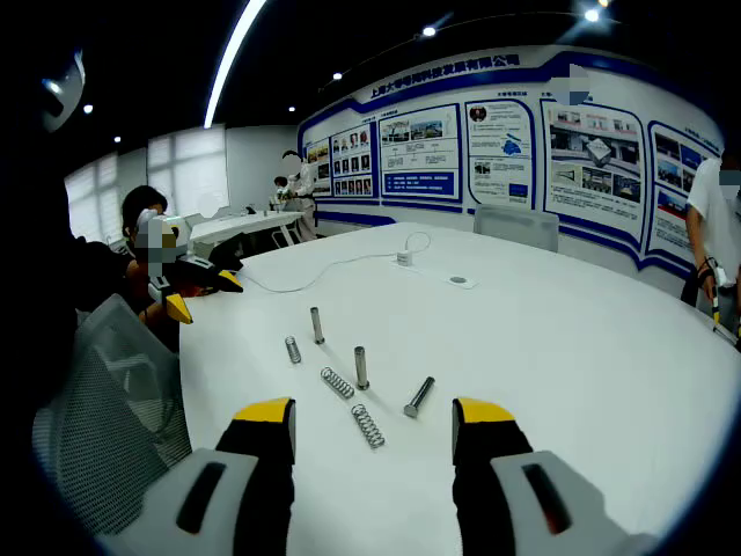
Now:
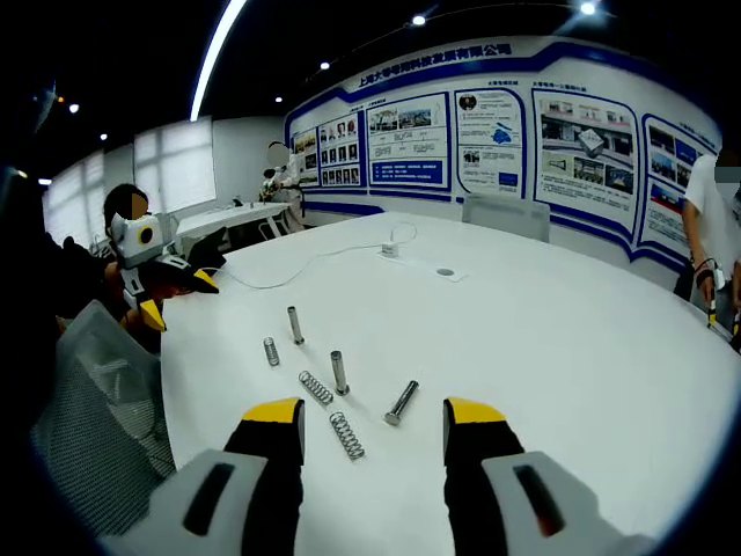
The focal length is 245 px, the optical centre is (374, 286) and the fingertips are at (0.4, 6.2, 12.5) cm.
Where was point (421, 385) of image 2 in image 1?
[436, 381]
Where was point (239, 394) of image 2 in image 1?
[258, 389]
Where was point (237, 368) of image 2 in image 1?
[258, 365]
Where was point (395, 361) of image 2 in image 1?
[411, 360]
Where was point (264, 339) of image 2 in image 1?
[286, 338]
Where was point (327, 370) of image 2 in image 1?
[347, 367]
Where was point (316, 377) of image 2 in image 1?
[338, 373]
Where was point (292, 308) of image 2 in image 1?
[315, 309]
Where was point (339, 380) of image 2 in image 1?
[361, 375]
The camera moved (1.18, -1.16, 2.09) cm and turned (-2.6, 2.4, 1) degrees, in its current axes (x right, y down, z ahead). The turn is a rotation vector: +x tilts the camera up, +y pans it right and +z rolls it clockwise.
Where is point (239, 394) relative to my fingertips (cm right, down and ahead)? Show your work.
Match in image 1: (258, 389)
Lens distortion: too large to triangulate
Depth by eye ≈ 24.7 cm
Right of the camera ≈ -16.7 cm
Down from the camera ≈ 13.3 cm
From the fingertips = (right, down, depth) - fingertips = (-16.7, 13.3, 24.7) - (0.4, 6.2, 12.5) = (-17.1, 7.1, 12.2) cm
Is that point where the fingertips would close? no
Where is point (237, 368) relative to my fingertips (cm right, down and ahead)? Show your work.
Match in image 1: (258, 365)
Lens distortion: too large to triangulate
Depth by eye ≈ 28.7 cm
Right of the camera ≈ -18.9 cm
Down from the camera ≈ 11.4 cm
From the fingertips = (right, down, depth) - fingertips = (-18.9, 11.4, 28.7) - (0.4, 6.2, 12.5) = (-19.3, 5.2, 16.2) cm
Is that point where the fingertips would close? no
